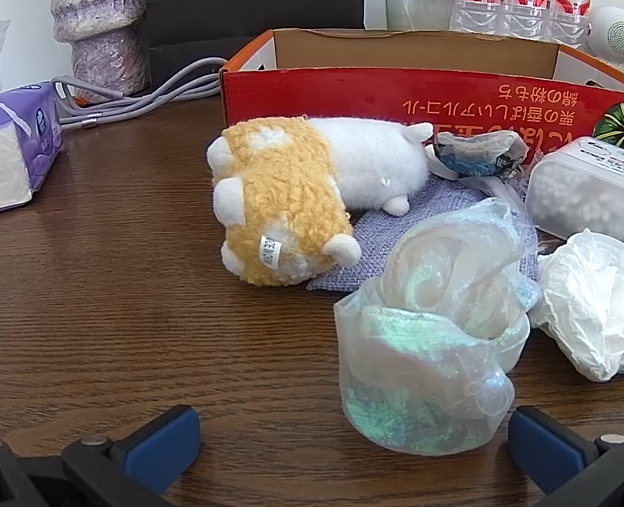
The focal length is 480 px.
Work out how far the point at [119, 320] is from the camera's viewpoint.
20.7 cm
Which is the closer of the two, the point at [280, 227] or the point at [217, 177]?
the point at [280, 227]
Looking at this photo, what's the depth of the point at [614, 210]?
21.0 cm
Looking at this photo, what's the depth of the point at [368, 255]?
21.9 cm
Tell me how far it is between the point at [72, 171] and the point at [119, 320].
22.4 cm
closer to camera: the point at [301, 357] or the point at [72, 171]?
the point at [301, 357]
I want to know how far the point at [280, 227] is from the point at [217, 177].
6.5 cm
What's the 3D distance the point at [368, 255] to the point at [614, 210]?
12.9 cm
